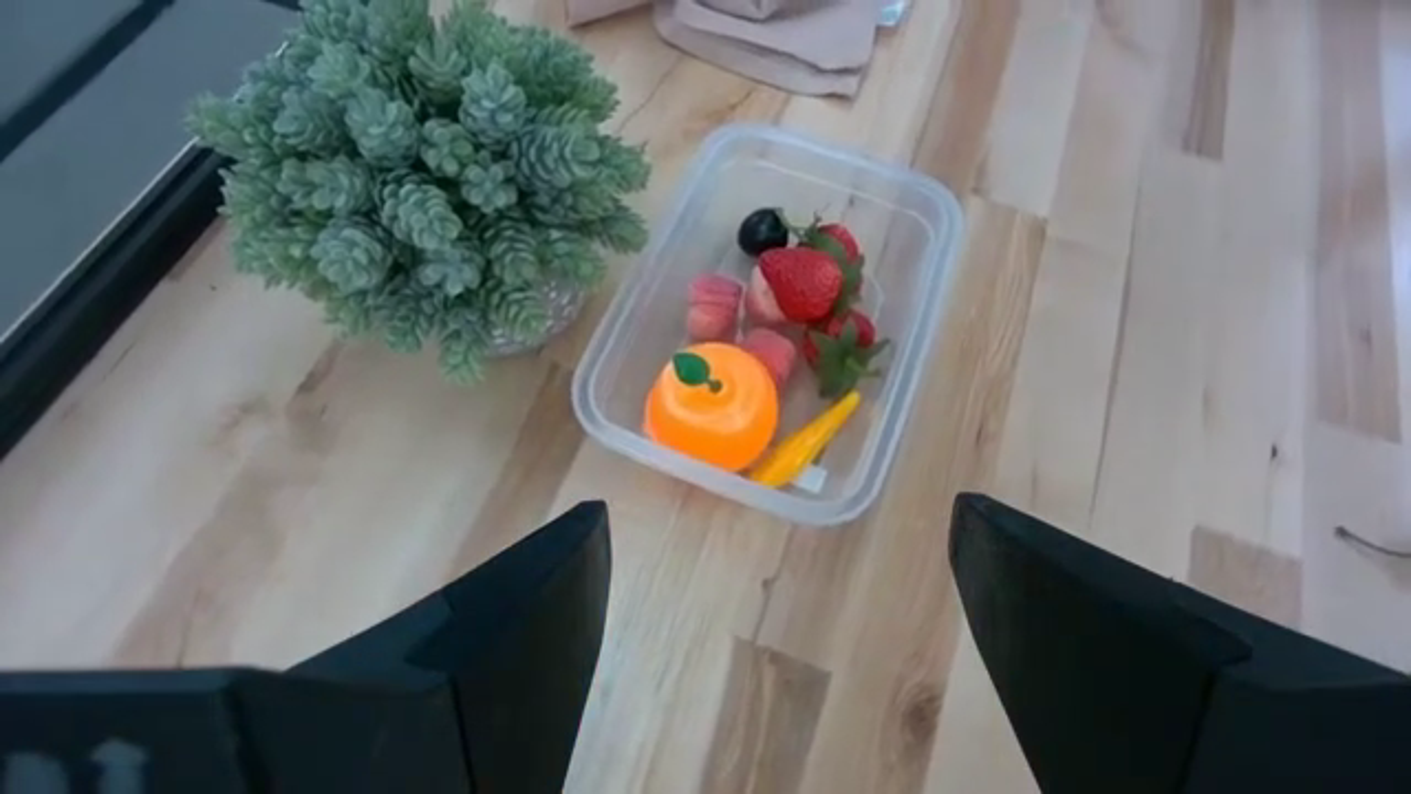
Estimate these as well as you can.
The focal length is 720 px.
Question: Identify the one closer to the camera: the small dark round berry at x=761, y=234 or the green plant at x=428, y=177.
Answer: The green plant sits closer.

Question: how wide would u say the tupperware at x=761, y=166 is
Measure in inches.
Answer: Around 4.9 inches across.

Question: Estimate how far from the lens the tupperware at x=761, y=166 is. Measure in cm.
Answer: Maybe 38.8 centimetres.

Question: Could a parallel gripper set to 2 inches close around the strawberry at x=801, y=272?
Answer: yes

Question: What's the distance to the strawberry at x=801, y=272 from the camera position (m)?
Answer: Close to 0.304 metres.

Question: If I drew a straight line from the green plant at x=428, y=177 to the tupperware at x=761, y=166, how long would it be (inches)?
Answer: It's about 8.0 inches.

